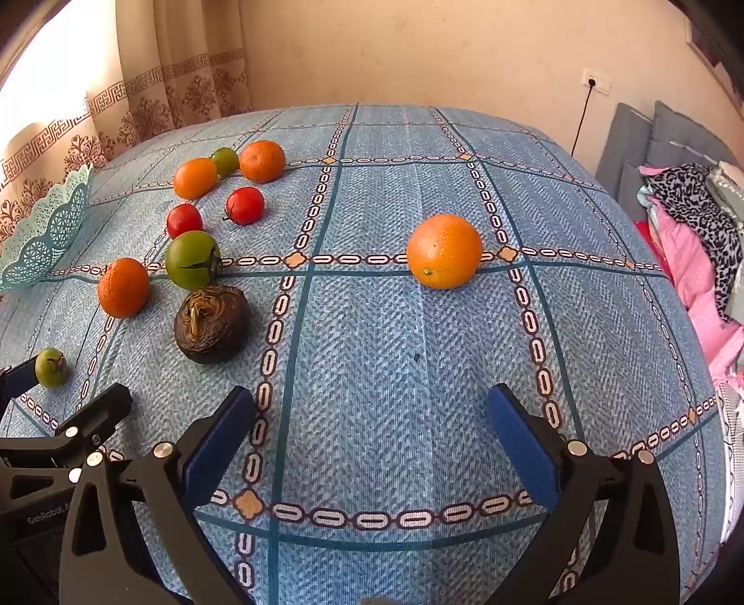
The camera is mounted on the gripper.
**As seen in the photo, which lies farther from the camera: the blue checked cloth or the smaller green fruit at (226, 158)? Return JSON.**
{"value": "smaller green fruit"}

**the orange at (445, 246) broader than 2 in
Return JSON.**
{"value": false}

